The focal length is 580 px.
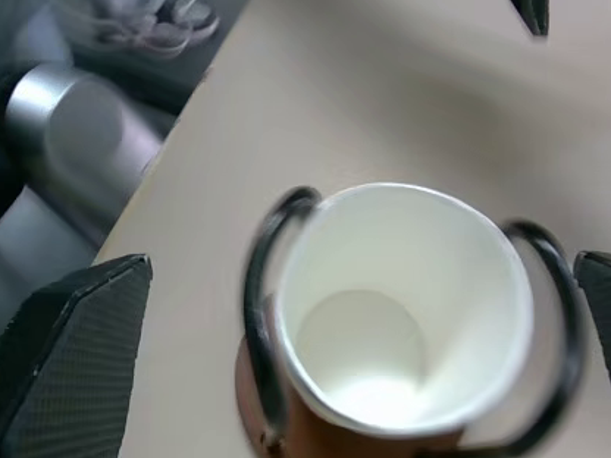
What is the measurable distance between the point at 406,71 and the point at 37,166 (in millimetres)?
264

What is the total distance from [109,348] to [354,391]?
18.4 cm

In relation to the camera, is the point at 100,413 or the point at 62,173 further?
the point at 62,173

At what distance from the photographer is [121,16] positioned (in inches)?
45.00

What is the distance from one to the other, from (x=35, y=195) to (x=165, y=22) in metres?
0.882

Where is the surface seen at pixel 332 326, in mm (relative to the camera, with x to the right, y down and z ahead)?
(12, 44, 261)

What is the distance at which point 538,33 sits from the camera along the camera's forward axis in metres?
0.170

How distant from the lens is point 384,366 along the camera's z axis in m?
0.256

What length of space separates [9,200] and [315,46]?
237mm

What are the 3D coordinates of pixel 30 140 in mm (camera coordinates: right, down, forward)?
(-191, -62, 397)

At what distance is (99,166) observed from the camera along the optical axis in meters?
0.428

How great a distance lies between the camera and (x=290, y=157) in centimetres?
29.8

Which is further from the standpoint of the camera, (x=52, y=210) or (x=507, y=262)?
(x=52, y=210)

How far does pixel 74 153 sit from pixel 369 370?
275mm

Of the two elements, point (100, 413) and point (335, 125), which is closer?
point (100, 413)

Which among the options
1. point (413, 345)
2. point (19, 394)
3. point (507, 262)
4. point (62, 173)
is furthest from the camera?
point (62, 173)

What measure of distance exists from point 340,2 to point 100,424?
0.311 meters

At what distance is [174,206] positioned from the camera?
28.4cm

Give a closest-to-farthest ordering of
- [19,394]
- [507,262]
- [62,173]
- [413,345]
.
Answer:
[19,394], [507,262], [413,345], [62,173]

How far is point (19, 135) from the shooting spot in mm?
398

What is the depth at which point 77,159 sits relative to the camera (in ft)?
1.363

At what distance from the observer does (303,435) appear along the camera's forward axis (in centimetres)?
24.0

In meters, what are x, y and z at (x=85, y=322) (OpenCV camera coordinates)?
(-0.028, 0.012, 0.075)
